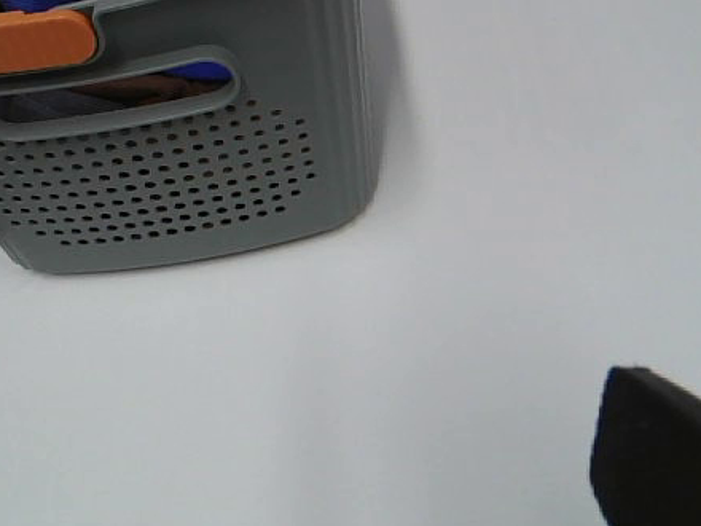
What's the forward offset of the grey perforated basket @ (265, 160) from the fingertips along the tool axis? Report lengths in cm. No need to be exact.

29 centimeters

